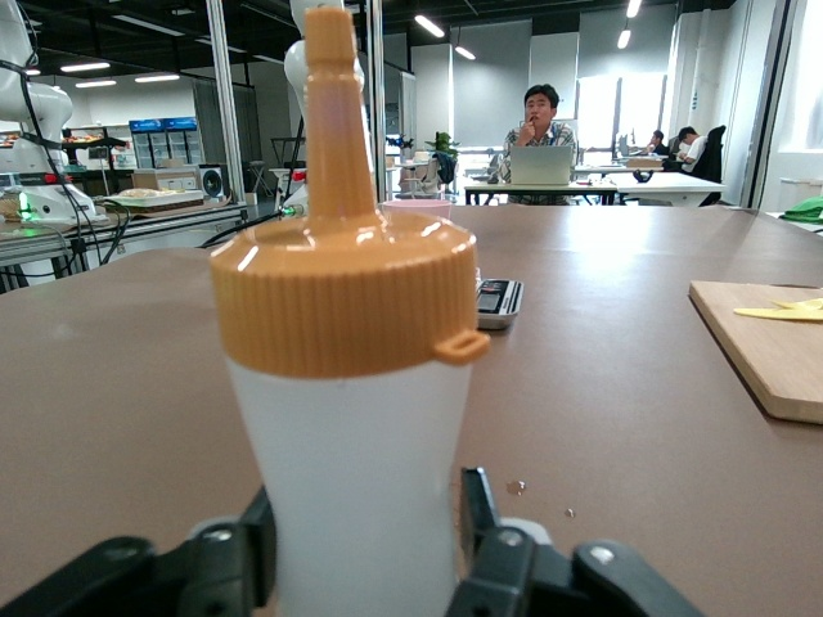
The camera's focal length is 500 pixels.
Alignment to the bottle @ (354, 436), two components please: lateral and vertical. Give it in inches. To point right at the bottle @ (354, 436), I need to shift 0.0 inches left and 1.8 inches up.
